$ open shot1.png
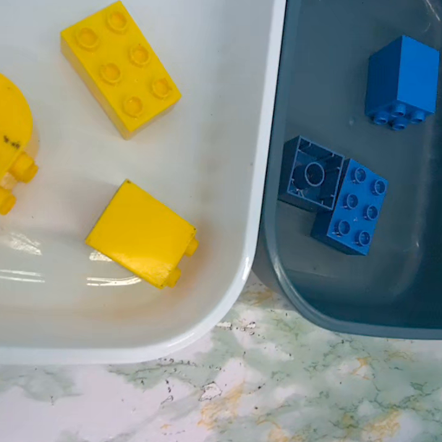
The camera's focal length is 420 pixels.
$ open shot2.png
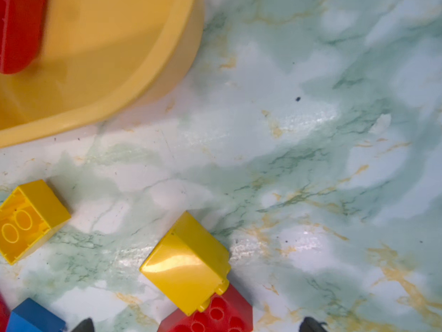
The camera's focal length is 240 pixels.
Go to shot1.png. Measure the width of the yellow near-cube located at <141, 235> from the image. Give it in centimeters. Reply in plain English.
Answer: Roughly 3.9 cm.
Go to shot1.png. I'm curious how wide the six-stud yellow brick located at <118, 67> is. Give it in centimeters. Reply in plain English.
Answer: I'd estimate 3.4 cm.
